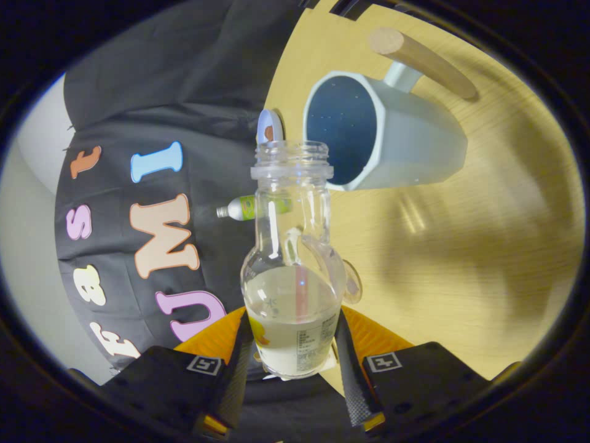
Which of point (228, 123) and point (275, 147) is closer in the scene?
point (275, 147)

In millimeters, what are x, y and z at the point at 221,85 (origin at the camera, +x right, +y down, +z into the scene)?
(-367, -788, 734)

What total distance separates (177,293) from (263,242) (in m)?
0.85

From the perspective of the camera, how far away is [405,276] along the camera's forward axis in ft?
0.77

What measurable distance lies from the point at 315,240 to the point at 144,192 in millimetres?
964

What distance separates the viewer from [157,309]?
2.176ft

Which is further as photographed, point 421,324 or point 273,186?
point 421,324

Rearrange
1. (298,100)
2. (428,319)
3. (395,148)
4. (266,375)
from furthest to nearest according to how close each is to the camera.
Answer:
(266,375), (298,100), (428,319), (395,148)

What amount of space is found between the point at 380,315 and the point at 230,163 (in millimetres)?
856

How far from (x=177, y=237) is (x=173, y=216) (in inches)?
4.15

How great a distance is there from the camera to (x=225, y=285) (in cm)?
76.6

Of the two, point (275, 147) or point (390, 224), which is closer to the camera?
point (275, 147)

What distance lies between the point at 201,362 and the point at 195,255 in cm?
79.2

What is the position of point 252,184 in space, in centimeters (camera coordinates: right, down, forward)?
(-18.7, -18.8, 85.9)

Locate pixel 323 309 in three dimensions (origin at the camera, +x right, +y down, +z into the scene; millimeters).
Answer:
(15, 53, 96)

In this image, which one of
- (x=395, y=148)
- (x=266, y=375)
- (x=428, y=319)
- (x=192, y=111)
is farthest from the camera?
(x=192, y=111)

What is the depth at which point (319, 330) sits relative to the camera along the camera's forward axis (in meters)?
0.10

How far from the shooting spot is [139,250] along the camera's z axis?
690 millimetres

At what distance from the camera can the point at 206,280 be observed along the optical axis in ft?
2.45

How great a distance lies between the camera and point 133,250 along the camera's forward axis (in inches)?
26.84

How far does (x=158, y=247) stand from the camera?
0.72 m

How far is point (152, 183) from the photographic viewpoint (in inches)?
29.42

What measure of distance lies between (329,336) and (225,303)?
0.78m
